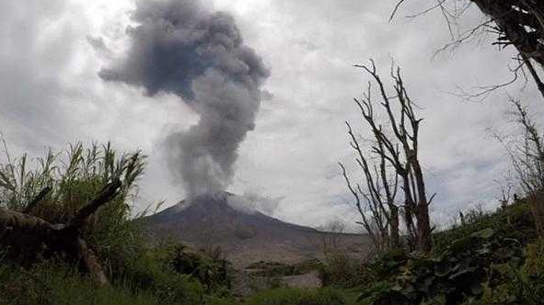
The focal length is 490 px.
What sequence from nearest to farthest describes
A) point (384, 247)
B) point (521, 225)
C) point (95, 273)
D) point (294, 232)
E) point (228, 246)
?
point (95, 273), point (521, 225), point (384, 247), point (228, 246), point (294, 232)

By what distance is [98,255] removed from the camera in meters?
5.10

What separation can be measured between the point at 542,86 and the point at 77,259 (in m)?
5.83

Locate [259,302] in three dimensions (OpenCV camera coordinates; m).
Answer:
(-0.17, 2.03, 6.57)

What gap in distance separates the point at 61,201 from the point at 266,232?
2501 inches

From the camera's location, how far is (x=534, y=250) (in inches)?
136

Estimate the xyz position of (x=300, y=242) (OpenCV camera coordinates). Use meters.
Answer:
(3.62, 11.40, 61.92)

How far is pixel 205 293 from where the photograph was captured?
7714 mm

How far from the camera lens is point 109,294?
380 centimetres

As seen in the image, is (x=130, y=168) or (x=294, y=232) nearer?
(x=130, y=168)

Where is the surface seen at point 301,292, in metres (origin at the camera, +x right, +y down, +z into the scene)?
(0.41, 1.97, 6.83)

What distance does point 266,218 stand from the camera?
7603 centimetres

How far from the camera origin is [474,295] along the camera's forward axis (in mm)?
3726

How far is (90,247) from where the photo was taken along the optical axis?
5099mm

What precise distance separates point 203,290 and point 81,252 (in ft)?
9.12

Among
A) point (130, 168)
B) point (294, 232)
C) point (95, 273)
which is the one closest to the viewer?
point (95, 273)

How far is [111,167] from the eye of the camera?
589 centimetres

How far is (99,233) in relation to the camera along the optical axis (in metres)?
5.34

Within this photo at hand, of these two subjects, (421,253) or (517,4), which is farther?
(421,253)

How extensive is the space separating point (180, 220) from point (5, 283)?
5855cm

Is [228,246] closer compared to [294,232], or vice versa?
[228,246]

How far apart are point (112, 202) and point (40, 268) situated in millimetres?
1637

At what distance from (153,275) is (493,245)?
3.53 m
